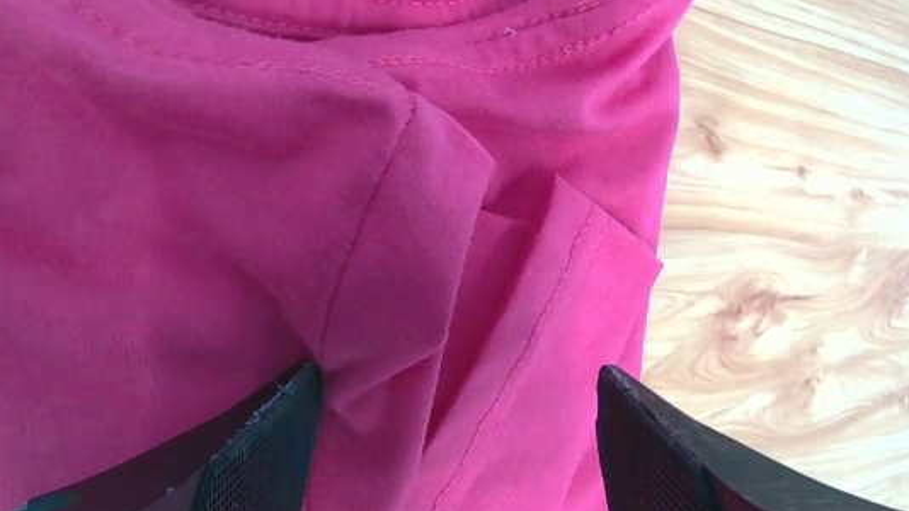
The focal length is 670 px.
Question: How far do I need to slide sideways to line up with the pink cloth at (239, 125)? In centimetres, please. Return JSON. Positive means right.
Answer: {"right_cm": -4.0}

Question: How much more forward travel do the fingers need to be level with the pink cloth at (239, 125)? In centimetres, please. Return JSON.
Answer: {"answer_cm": 2.0}

